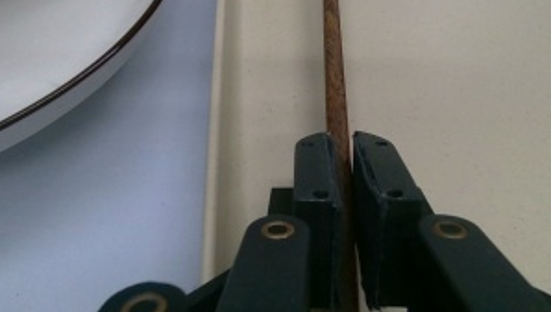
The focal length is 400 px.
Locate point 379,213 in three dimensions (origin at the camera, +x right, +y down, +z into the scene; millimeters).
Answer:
(19, 11, 73)

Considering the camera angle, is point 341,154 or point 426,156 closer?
point 341,154

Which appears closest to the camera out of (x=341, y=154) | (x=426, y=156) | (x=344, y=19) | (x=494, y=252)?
(x=494, y=252)

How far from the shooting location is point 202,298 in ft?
0.213

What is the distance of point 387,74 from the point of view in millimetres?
138

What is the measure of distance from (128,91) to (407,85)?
9.3 cm

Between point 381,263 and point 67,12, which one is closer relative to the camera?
point 381,263

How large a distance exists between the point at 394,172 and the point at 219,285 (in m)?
0.040

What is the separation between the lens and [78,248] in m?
0.105

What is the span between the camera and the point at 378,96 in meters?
0.132

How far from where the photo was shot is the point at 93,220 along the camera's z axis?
4.30 inches

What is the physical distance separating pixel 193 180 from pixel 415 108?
75 mm

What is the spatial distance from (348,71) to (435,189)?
0.050 m

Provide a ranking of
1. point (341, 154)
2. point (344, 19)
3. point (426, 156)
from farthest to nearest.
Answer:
point (344, 19), point (426, 156), point (341, 154)

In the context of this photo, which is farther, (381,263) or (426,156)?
(426,156)

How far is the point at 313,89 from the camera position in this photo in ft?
0.433

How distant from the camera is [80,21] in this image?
0.136 m

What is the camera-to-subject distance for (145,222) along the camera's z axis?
0.360 feet

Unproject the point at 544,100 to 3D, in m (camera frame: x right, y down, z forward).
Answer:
(0.097, -0.020, 0.137)

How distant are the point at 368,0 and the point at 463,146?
7.2cm

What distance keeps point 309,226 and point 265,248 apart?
1.3 cm

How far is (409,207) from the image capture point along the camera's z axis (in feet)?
0.236

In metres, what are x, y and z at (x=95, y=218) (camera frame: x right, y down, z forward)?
(-0.048, 0.017, 0.110)
